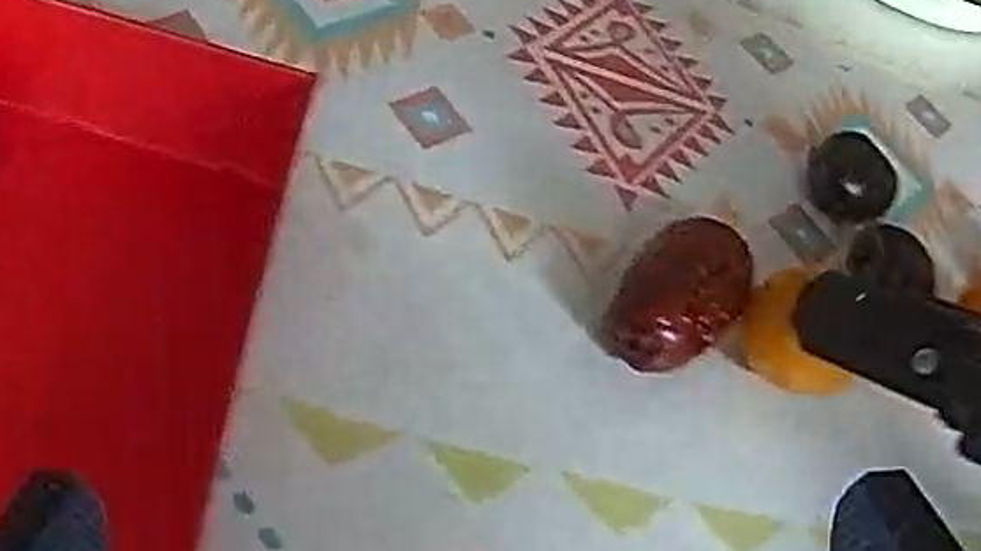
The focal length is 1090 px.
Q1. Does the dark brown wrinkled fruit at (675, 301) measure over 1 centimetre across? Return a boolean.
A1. true

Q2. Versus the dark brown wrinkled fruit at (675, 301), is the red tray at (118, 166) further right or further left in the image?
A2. left

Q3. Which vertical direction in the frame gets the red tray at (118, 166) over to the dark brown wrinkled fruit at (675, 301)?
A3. down

